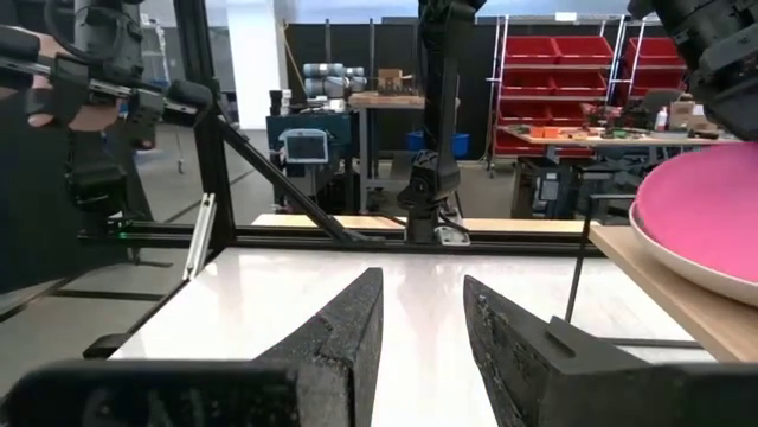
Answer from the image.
Which way should you move, and how far in each direction, so you point directly at the beige plate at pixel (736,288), in inches? Digits only. Positive means left and down. -> -8.6, 2.9
Estimate the distance from the camera to the beige plate. Answer in inches. Digits only. -> 9.6
